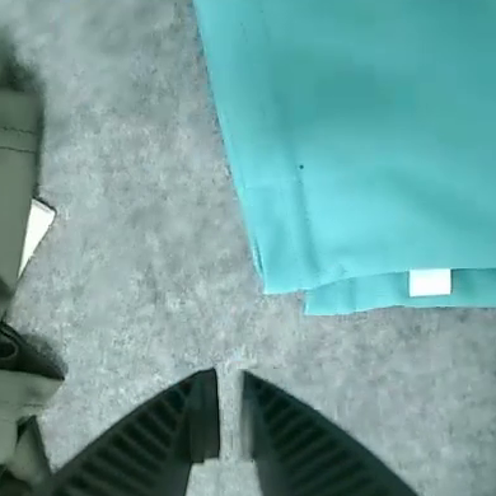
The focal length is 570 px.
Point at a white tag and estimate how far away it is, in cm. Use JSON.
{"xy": [433, 281], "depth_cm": 20.7}
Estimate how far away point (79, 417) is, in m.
0.231
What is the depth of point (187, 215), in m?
0.203
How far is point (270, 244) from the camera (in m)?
0.199
